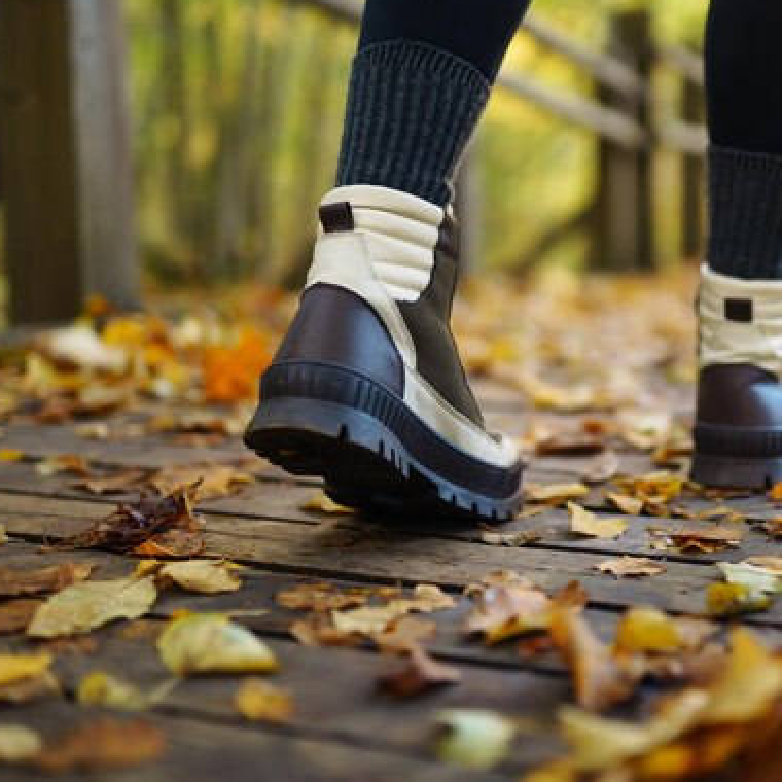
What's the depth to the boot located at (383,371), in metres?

0.975

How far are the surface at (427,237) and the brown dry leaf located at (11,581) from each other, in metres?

0.297

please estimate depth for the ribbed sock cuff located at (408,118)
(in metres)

0.998

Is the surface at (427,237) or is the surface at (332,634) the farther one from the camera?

surface at (427,237)

